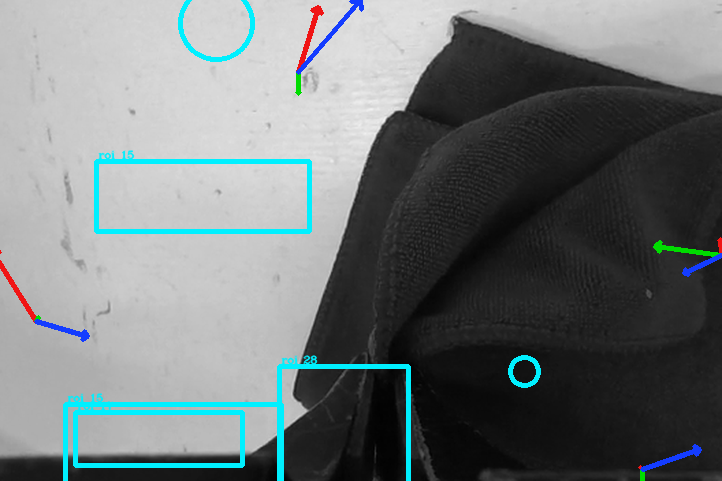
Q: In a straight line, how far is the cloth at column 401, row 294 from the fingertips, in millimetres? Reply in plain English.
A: Measured from the fingertips, the cloth at column 401, row 294 is 23 mm away.
